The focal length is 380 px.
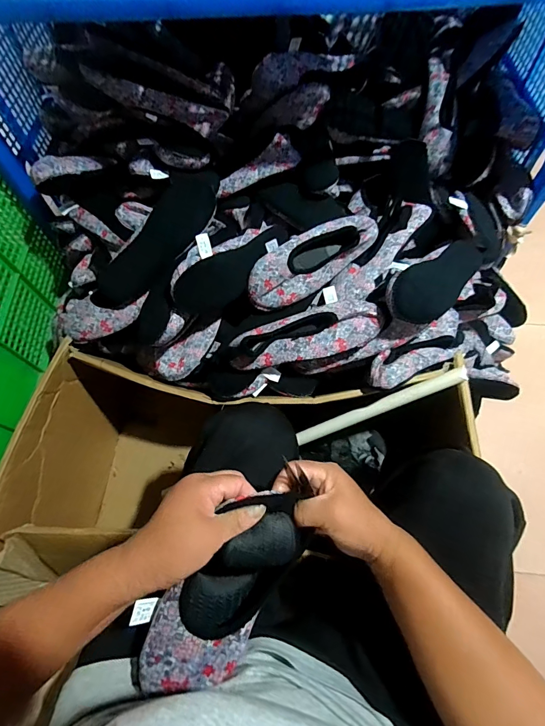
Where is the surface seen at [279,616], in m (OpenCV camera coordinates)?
(0.008, 0.323, 0.478)

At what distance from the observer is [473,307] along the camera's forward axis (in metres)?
0.711

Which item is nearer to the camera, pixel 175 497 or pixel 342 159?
pixel 175 497

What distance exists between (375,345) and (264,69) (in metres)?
0.582

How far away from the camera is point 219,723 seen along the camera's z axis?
270 millimetres

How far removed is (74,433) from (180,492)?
1.733ft

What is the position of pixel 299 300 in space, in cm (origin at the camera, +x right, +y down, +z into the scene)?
(4.8, -11.1, 66.2)

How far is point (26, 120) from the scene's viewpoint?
0.748 meters

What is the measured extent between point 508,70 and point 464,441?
0.833m

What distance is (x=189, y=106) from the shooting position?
716 millimetres

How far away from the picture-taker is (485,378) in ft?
2.495

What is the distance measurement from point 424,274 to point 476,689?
524 mm

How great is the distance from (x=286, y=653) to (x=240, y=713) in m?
0.109

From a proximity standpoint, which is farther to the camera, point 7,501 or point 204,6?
point 7,501

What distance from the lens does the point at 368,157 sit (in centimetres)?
79.2

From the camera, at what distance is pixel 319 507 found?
345mm

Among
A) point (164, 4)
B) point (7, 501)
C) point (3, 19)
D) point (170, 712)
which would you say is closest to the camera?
point (170, 712)

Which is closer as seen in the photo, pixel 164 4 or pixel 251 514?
pixel 251 514

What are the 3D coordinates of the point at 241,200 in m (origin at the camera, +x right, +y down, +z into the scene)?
(-0.062, -0.329, 0.760)

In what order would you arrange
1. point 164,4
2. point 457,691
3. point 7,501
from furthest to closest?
point 7,501, point 164,4, point 457,691

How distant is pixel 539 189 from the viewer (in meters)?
0.737

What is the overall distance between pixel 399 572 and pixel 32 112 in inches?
40.02

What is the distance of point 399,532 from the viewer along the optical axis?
35.9 centimetres
